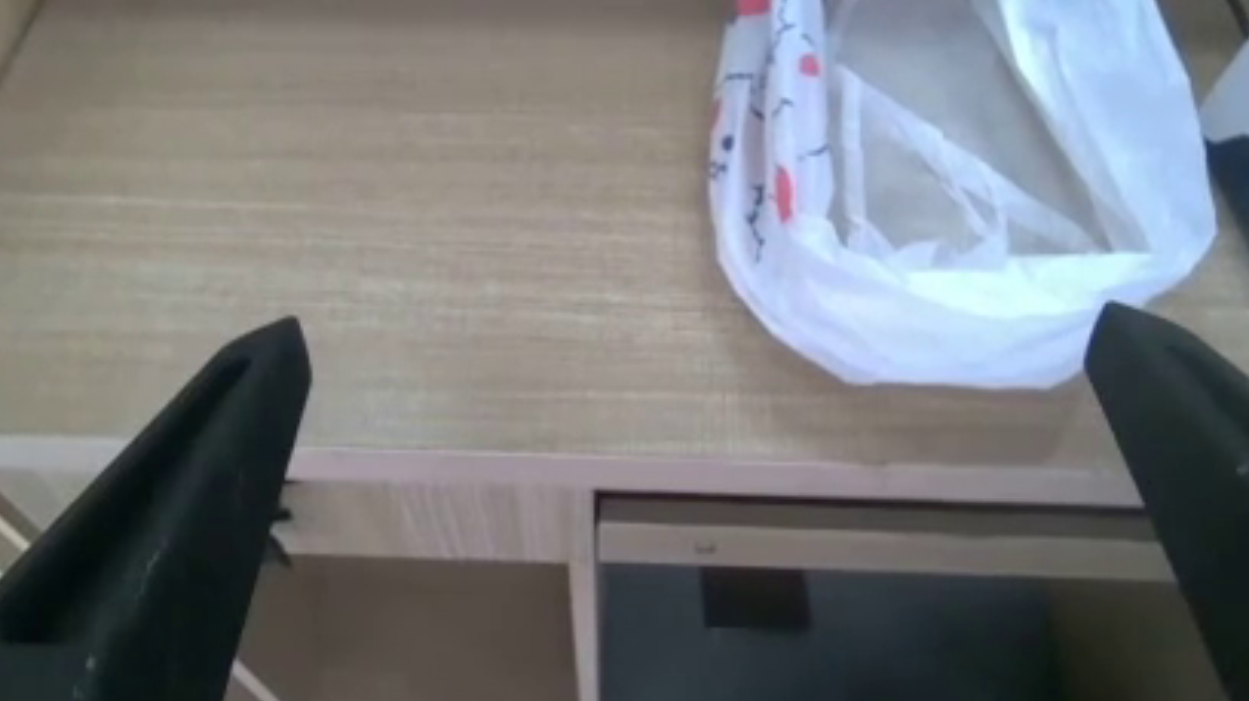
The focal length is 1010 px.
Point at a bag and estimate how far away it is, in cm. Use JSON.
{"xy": [962, 191], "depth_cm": 48.1}
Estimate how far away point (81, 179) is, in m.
0.475
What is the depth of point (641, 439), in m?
0.405
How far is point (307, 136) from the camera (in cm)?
49.4
